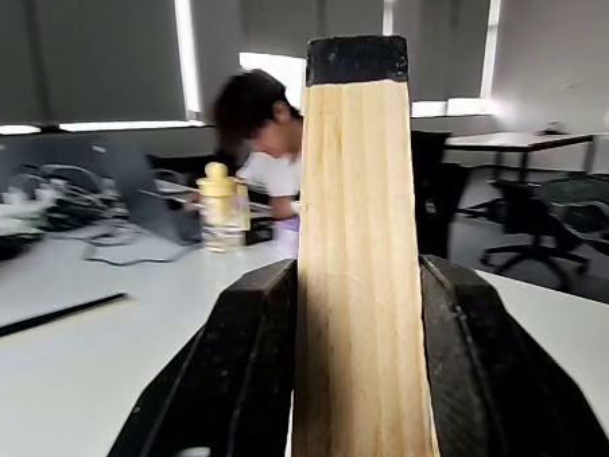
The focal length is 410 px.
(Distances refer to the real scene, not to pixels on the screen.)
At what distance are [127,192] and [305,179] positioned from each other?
1.046 metres

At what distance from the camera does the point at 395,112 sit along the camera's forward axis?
0.106 metres

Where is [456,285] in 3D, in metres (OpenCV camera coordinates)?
(0.028, 0.010, 0.072)

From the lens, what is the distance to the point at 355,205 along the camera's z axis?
0.098 metres

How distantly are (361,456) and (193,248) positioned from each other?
34.72 inches

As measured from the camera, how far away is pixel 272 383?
2.76 inches

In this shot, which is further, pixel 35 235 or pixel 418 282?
pixel 35 235

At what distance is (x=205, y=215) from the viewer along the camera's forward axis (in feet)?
2.753

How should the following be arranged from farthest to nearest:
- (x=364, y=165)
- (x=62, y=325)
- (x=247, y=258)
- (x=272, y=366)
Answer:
(x=247, y=258) > (x=62, y=325) > (x=364, y=165) > (x=272, y=366)

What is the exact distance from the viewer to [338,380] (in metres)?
0.083

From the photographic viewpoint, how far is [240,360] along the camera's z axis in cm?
6.1

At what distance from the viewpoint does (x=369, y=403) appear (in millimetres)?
81

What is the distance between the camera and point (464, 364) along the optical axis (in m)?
0.059

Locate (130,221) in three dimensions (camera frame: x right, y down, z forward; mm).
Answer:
(-440, -16, 1090)

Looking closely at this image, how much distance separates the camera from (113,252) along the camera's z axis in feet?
2.989

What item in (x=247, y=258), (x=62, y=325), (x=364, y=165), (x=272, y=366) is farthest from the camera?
(x=247, y=258)

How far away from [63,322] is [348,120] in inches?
25.48

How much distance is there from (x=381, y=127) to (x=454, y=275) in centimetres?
4.6

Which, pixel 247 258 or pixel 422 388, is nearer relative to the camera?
pixel 422 388

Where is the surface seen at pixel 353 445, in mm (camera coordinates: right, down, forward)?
(10, 43, 79)

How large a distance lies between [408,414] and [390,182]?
0.172 feet

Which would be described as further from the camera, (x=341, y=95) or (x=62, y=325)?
(x=62, y=325)

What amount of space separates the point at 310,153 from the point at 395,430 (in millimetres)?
68
